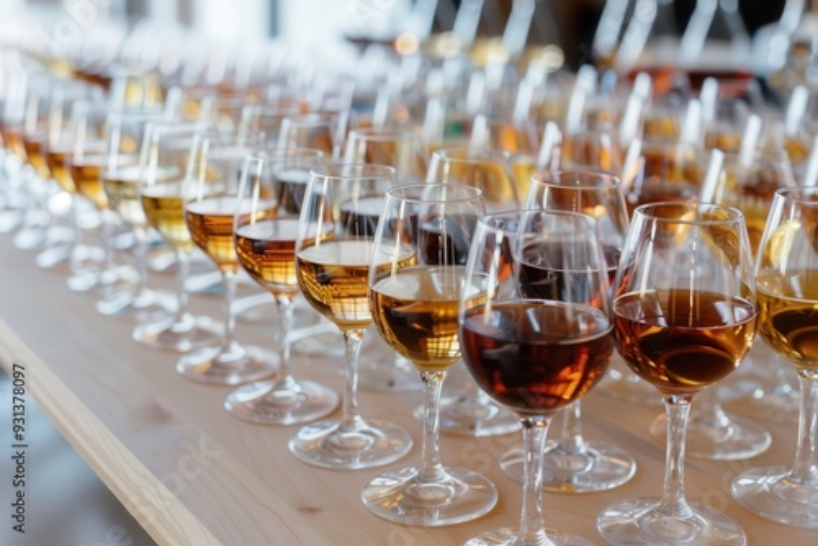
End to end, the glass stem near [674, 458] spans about 2.2in.
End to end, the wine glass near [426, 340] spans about 6.3in.
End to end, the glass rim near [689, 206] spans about 2.0in.
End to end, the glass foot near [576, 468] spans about 2.7in.
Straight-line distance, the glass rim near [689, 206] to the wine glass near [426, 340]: 5.6in.
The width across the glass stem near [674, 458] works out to 0.3in.
